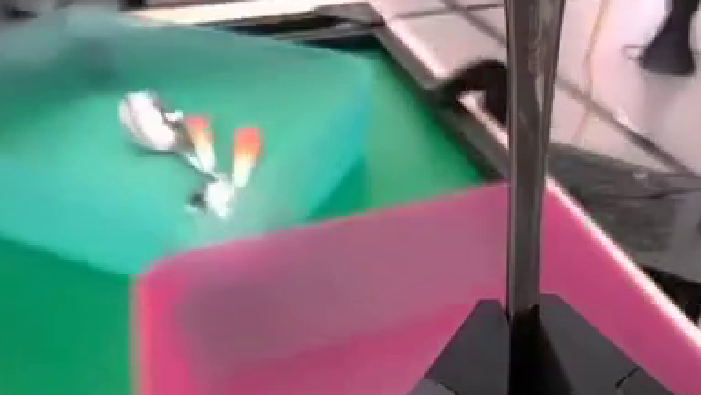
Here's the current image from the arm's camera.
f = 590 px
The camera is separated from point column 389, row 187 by 39.9 cm.
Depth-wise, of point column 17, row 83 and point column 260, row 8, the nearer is point column 17, row 83.
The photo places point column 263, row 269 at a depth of 26.8 cm.
